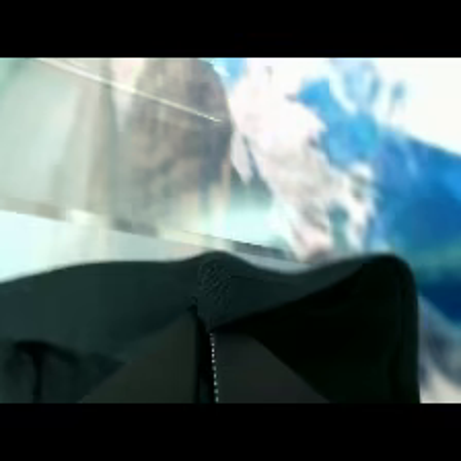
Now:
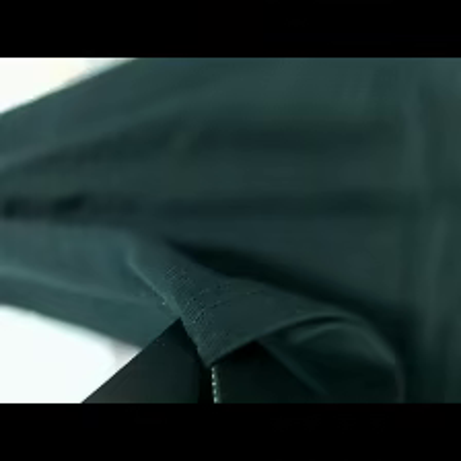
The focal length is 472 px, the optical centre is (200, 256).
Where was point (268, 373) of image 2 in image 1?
on the gripper
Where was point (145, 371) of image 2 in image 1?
on the gripper
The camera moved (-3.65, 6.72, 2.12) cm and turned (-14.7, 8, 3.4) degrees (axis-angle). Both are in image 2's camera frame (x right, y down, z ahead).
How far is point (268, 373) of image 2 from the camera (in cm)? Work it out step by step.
Match in image 1: it moves with the camera, so can't triangulate
Depth ≈ 13.6 cm
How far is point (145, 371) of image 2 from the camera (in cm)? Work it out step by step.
Match in image 1: it moves with the camera, so can't triangulate
Depth ≈ 13.4 cm
